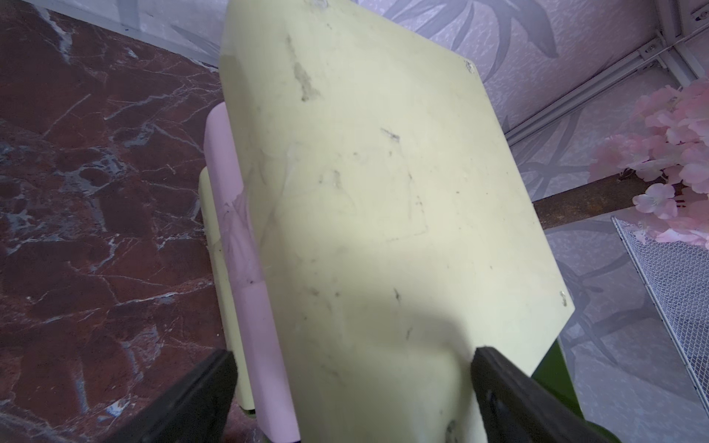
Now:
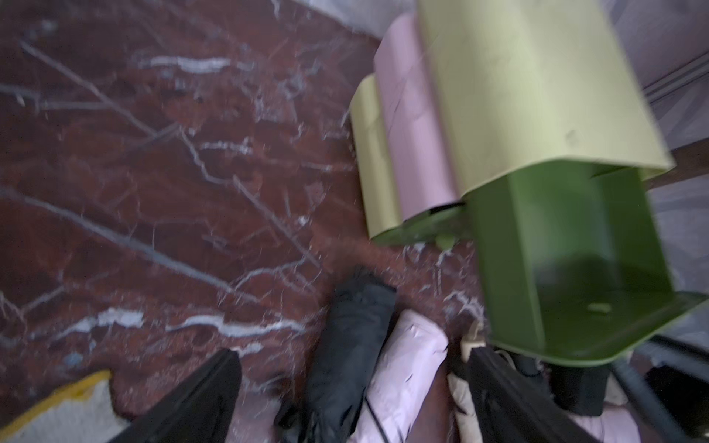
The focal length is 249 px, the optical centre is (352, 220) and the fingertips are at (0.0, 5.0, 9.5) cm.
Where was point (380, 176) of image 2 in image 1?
[235, 323]
